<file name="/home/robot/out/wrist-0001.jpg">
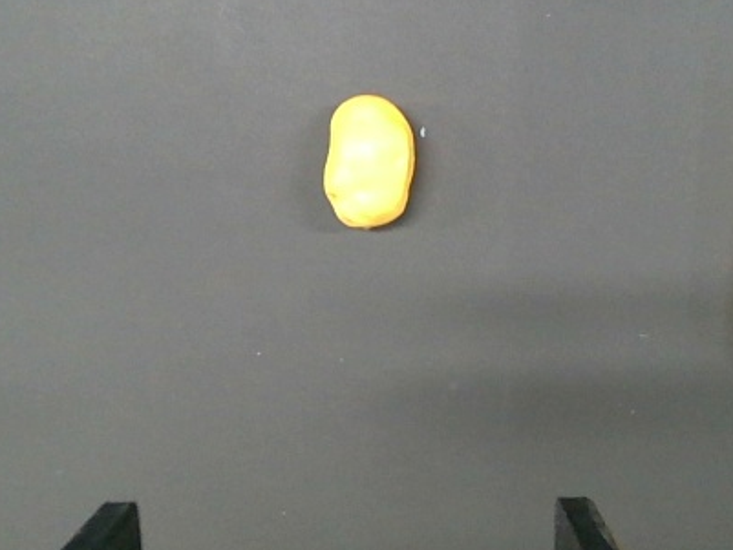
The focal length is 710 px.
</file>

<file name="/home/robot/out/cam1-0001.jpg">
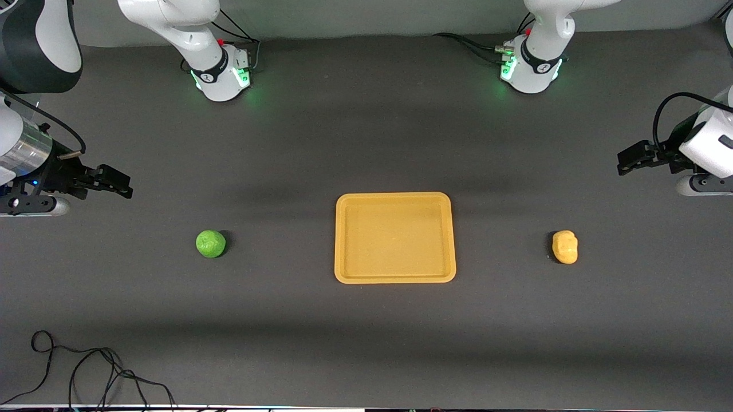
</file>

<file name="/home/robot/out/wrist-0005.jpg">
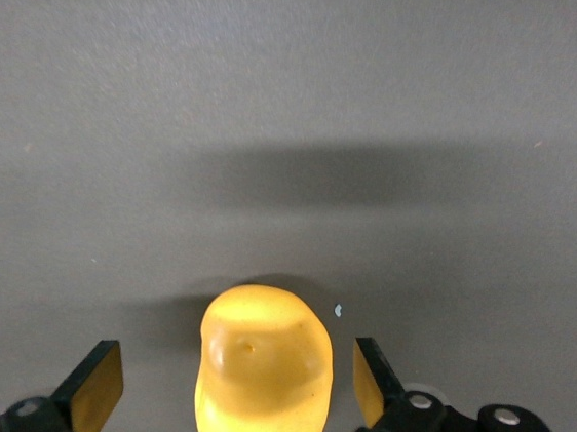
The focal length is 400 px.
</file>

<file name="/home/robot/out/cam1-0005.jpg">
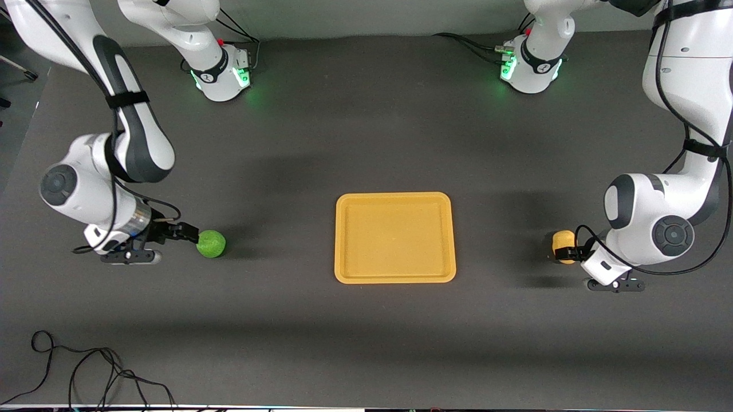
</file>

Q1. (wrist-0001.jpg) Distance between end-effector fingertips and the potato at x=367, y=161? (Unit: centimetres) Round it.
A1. 36 cm, roughly.

